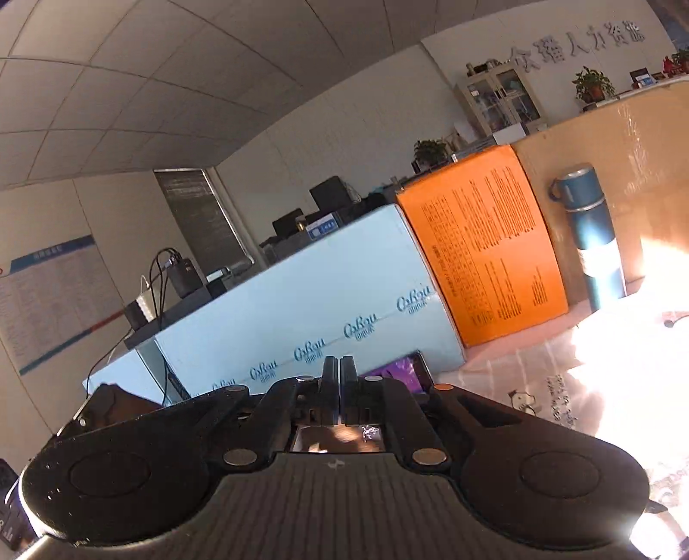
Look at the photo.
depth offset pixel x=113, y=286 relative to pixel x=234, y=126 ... -106 cm
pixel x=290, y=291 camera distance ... 46 cm
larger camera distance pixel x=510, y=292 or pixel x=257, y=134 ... Pixel x=257, y=134
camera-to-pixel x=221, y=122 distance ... 310 cm
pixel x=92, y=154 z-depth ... 206 cm
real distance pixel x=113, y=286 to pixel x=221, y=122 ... 209 cm
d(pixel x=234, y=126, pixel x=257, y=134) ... 64 cm
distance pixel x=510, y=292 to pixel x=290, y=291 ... 34 cm
